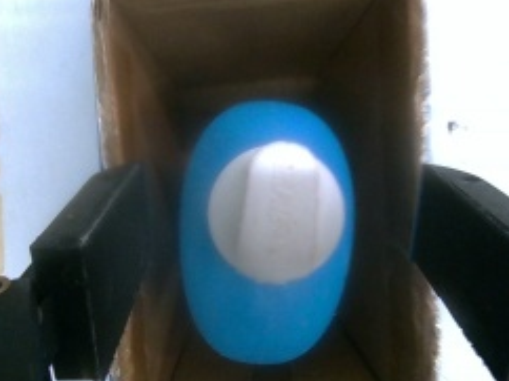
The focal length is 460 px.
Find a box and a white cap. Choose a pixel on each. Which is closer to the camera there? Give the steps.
Box: at (249, 13), depth ≈ 16.5 cm
White cap: at (276, 207), depth ≈ 10.2 cm
Compare the depths: 10.2 < 16.5
Answer: white cap
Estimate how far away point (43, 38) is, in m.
0.31
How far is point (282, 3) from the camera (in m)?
0.16
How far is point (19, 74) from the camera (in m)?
0.31
